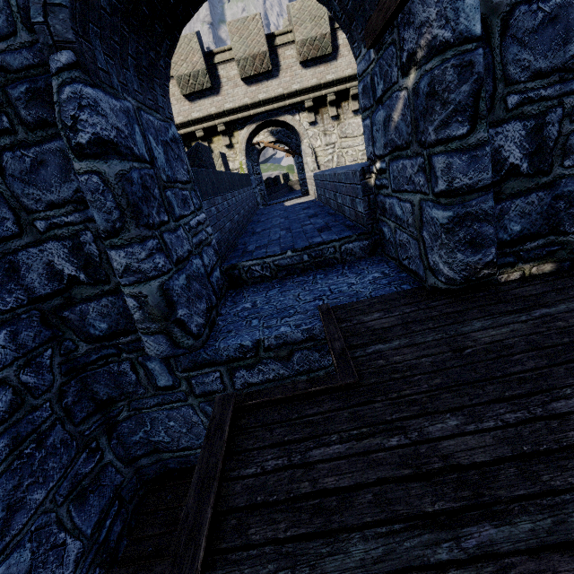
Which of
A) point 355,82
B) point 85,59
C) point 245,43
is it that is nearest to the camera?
point 85,59

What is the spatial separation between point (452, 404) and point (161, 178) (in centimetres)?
362

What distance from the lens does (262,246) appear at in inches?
236

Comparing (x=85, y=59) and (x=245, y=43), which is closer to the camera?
(x=85, y=59)

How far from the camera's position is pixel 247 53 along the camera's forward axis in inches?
445

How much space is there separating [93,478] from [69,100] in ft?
13.1

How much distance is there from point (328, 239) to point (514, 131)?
9.16 feet

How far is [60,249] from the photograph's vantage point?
118 inches

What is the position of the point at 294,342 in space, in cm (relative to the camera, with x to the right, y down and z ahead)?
(9, 66, 345)

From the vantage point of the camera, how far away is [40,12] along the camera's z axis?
223cm

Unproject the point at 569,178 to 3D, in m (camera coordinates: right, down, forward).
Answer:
(2.76, -1.06, 2.80)

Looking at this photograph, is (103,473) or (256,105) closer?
(103,473)

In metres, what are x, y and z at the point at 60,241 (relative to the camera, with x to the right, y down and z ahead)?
(-2.33, -0.47, 2.96)

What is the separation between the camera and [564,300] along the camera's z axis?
2.64 m

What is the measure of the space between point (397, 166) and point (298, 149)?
19.2 meters

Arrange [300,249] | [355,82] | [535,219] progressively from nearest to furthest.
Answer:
1. [535,219]
2. [300,249]
3. [355,82]

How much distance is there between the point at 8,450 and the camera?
262cm

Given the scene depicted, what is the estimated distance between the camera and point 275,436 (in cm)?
203

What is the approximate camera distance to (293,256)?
16.5 ft

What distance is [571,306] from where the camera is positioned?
8.37 ft

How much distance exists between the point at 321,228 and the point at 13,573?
614 centimetres

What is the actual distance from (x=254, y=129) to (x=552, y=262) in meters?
13.1

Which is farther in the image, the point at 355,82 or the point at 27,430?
the point at 355,82
